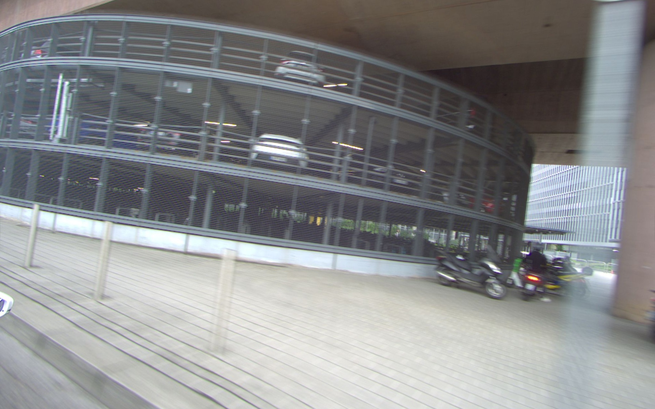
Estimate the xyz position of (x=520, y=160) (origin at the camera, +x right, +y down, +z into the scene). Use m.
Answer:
(8.22, -2.21, 14.47)

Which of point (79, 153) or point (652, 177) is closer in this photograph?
point (652, 177)

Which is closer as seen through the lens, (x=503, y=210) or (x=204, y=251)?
(x=204, y=251)

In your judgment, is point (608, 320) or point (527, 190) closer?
point (608, 320)

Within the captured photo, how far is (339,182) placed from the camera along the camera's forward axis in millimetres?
10239

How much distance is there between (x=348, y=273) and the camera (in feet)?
33.0

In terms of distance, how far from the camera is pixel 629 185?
9.12 meters

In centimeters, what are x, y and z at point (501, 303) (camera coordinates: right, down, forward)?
(435, 218, 848)

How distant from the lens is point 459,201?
11857 mm

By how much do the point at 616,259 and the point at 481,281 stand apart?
378 cm

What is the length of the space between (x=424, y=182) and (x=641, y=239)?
18.6 feet

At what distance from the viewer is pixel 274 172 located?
9.95 meters

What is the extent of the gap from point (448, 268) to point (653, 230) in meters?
4.95

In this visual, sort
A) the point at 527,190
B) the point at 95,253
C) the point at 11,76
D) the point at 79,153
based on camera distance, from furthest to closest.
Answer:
the point at 527,190 → the point at 11,76 → the point at 79,153 → the point at 95,253

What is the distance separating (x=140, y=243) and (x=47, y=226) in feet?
10.6

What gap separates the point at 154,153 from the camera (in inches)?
384

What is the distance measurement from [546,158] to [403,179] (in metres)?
17.2

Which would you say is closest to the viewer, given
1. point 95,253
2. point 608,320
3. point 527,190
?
point 95,253

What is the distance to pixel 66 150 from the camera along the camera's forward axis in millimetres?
10116

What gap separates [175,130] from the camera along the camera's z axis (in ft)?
31.2

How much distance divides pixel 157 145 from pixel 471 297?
965cm

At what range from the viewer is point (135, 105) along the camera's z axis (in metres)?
14.1

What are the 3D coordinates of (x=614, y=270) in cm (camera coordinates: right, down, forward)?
(787, 150, 927)
